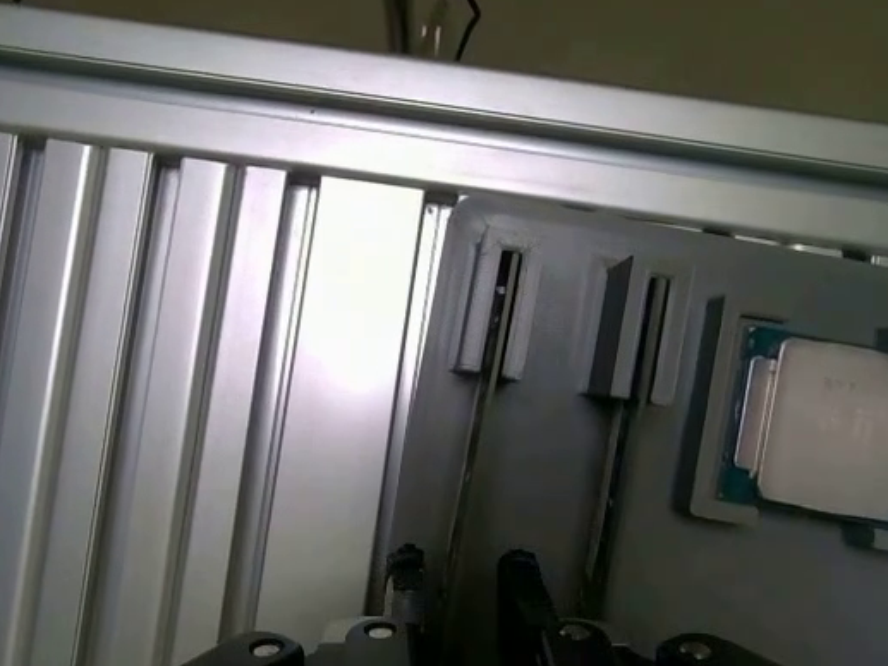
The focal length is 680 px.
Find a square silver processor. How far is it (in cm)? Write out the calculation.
Pixel: (839, 417)
Edge pixels: (823, 512), (852, 347)
Size in pixels = √((852 − 823)² + (512 − 347)²) = 168 px
Physical size ≈ 4.2 cm
Depth = focal length × physical size ÷ size in pixels = 680 × 4.2 ÷ 168 = 17.0 cm
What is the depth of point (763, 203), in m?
0.189
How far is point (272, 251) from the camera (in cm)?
18.9
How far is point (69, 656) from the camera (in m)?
0.186
